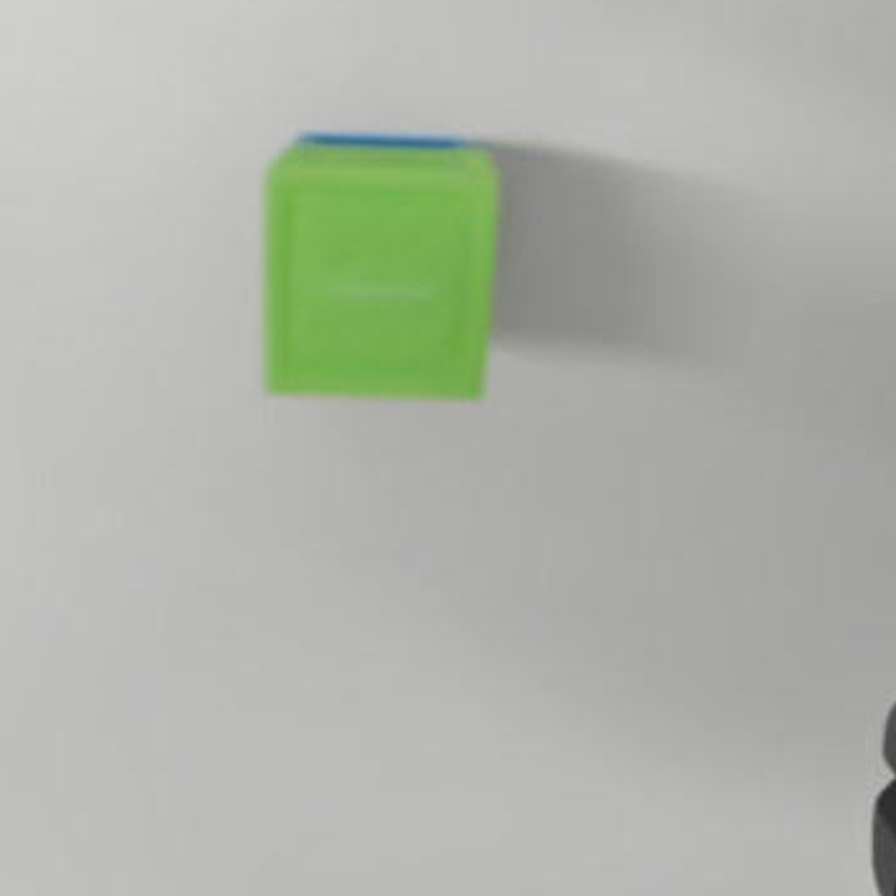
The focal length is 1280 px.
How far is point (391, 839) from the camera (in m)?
0.46
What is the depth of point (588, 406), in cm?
41.5
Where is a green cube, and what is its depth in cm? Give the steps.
Location: (383, 224)
Endpoints: (267, 263), (492, 270)
Apparent span = √((492 − 267)² + (270 − 263)²) = 225 px
True span ≈ 5.3 cm
Depth = focal length × true span / apparent span = 1280 × 5.3 / 225 = 30.2 cm
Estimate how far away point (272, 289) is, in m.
0.30
